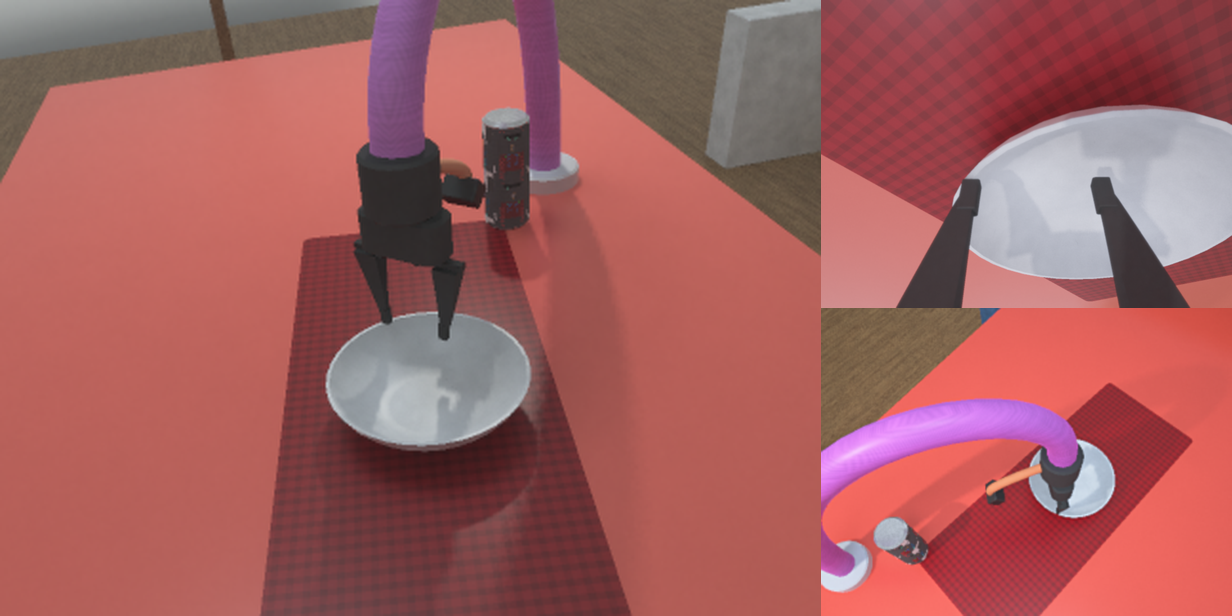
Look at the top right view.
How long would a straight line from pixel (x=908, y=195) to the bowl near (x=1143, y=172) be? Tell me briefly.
The vector from pixel (x=908, y=195) to the bowl near (x=1143, y=172) has a length of 0.171 m.

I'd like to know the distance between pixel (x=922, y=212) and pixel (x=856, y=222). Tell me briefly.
Pixel (x=922, y=212) and pixel (x=856, y=222) are 0.065 m apart.

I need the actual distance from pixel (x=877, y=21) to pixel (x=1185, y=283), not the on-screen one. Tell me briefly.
The 3D distance between pixel (x=877, y=21) and pixel (x=1185, y=283) comes to 0.423 m.

